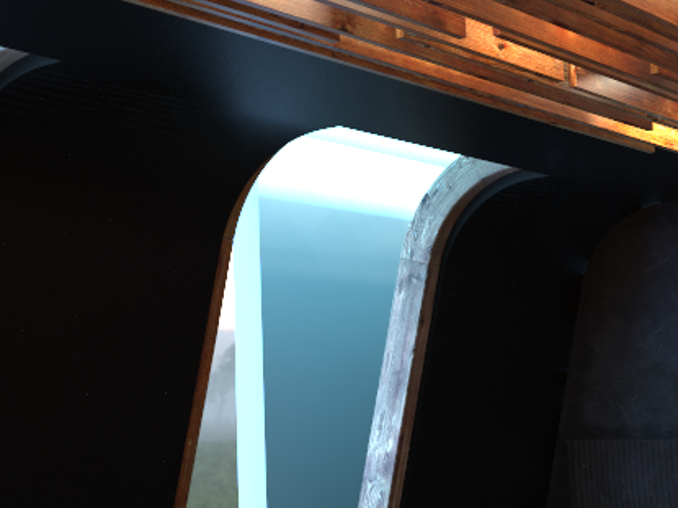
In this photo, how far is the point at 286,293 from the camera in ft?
27.8

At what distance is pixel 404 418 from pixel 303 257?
1439 mm

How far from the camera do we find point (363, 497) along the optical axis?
766 centimetres

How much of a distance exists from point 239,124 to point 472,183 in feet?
6.70

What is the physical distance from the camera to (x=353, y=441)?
29.0 feet

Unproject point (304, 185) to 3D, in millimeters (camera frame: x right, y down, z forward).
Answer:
(-209, -417, 8707)

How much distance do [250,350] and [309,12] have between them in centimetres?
466

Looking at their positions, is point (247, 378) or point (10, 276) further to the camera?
point (247, 378)

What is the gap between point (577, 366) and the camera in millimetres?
8827

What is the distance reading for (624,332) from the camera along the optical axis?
8662mm

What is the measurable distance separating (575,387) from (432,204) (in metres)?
1.89

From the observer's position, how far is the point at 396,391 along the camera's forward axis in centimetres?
758

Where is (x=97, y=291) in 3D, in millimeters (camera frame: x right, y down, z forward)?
(-950, 147, 5638)

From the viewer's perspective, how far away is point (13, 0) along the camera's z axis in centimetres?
391

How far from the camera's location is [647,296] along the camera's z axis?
859 centimetres

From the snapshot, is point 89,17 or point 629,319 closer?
point 89,17

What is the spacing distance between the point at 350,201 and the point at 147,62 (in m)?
4.46

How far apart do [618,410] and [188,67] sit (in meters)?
4.68

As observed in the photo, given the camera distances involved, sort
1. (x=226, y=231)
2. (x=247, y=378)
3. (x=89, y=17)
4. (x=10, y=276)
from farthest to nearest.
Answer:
1. (x=247, y=378)
2. (x=226, y=231)
3. (x=10, y=276)
4. (x=89, y=17)

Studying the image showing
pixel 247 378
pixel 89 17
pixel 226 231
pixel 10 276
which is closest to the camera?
pixel 89 17

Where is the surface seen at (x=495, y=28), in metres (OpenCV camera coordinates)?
(0.44, -0.64, 4.06)

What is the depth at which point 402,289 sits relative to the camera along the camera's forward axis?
7.60 meters
